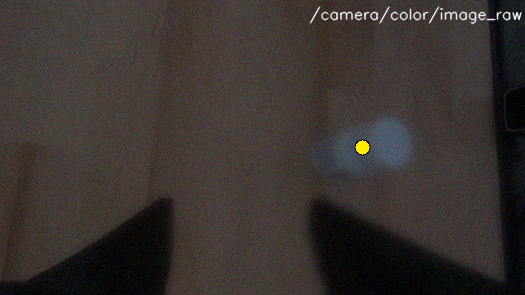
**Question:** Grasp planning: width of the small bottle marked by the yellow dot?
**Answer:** approx. 3.2 cm

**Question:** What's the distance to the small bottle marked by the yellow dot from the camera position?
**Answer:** approx. 23.1 cm

